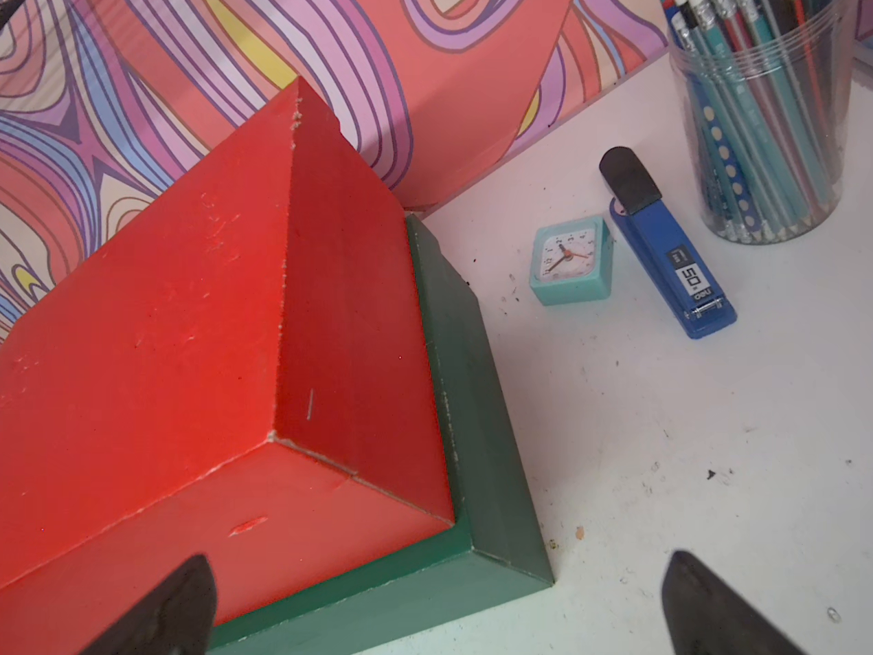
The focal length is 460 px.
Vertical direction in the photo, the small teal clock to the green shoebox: down.
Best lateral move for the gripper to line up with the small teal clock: right.
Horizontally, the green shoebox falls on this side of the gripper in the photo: right
